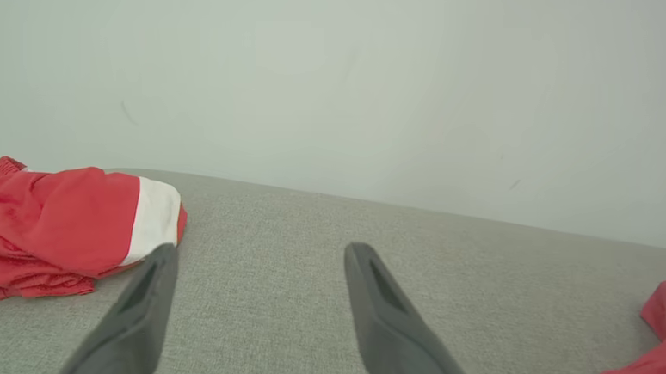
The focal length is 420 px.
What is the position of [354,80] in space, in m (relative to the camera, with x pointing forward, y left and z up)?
(0.601, -0.025, 0.142)

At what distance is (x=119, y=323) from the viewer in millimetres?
72

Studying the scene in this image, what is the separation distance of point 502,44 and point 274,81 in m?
0.29

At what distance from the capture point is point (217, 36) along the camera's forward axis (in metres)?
0.57

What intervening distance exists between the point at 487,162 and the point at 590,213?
177 mm

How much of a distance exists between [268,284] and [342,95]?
0.37m

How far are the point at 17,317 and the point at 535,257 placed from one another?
427 millimetres

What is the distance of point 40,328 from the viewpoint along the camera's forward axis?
22.1cm

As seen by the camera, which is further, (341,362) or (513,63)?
(513,63)

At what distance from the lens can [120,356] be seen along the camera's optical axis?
6.8cm

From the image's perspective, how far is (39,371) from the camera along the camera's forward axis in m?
0.19

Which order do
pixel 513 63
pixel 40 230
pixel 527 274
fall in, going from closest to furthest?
pixel 40 230, pixel 527 274, pixel 513 63

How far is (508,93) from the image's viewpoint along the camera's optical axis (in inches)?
24.24

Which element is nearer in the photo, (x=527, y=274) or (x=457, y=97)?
(x=527, y=274)

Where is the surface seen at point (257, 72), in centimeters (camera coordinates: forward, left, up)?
(59.2, 10.6, 15.8)

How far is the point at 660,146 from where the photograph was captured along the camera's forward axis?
645 mm

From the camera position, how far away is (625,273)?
41.4cm

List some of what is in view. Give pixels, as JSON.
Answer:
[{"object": "white band", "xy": [156, 218]}]
